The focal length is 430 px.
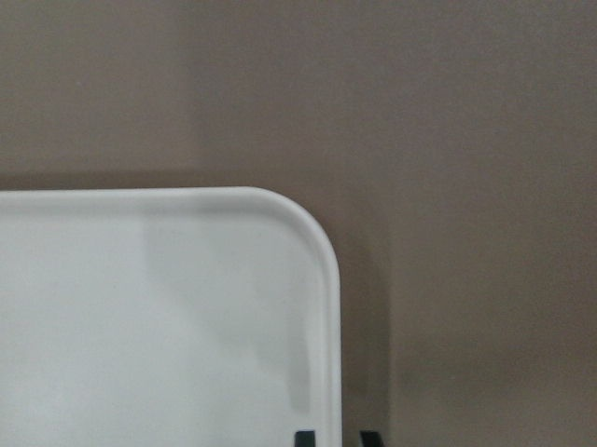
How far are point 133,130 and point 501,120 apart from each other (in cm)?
14.4

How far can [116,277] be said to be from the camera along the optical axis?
18.5 cm

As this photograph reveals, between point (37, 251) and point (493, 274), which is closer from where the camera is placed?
point (493, 274)

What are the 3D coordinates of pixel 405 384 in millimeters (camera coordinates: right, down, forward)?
(41, 63, 168)

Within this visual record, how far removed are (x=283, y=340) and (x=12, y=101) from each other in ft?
0.543

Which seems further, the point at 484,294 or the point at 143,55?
the point at 143,55

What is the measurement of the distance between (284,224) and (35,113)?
128mm

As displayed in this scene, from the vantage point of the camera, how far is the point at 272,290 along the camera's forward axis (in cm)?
17.4

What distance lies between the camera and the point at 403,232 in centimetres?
15.9

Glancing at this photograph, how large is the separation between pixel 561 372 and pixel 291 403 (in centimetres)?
10.1

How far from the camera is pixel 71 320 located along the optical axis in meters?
0.188

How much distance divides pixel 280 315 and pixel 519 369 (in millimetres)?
91

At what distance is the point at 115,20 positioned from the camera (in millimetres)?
179

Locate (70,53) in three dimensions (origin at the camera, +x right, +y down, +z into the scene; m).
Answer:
(-0.100, -0.074, 0.187)

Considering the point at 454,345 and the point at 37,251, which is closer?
the point at 454,345

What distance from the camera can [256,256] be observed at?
174 millimetres

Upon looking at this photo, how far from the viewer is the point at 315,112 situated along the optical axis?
0.532 ft

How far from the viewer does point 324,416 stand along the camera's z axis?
17.2cm

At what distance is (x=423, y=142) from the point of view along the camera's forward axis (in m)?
0.154

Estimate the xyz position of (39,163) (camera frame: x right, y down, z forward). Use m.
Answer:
(-0.121, -0.027, 0.200)

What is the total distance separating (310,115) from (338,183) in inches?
1.10
